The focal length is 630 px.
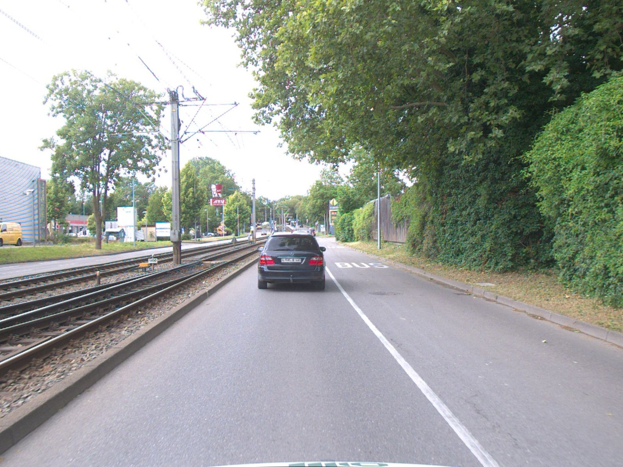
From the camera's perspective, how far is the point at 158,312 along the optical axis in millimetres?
11566

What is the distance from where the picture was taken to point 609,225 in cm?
1129

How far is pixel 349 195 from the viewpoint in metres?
70.6

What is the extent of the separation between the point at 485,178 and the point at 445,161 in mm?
5569

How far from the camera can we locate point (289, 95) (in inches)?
836

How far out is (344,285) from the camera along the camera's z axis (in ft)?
59.1

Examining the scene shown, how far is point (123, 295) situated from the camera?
15325mm

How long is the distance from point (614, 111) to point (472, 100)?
8838 millimetres

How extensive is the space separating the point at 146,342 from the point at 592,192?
835 centimetres

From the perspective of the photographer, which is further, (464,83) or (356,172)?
(356,172)

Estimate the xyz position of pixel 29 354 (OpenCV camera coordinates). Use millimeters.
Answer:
(-3087, 1262, 6865)

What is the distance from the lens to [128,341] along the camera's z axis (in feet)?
26.0

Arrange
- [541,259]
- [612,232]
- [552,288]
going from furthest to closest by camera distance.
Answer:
1. [541,259]
2. [552,288]
3. [612,232]

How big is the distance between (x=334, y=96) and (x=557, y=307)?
694cm

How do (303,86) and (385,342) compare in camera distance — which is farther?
(303,86)

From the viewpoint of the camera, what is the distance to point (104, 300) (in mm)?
14105

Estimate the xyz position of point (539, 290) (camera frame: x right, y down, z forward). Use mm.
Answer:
(5026, 1202, 13911)

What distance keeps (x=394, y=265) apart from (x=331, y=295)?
13.2m

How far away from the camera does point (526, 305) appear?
41.1ft

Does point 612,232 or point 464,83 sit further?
point 464,83

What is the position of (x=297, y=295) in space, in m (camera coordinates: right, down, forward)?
(-0.34, 1.43, 15.22)

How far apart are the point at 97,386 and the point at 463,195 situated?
1679 centimetres

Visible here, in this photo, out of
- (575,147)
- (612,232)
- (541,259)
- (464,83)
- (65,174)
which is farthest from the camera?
(65,174)
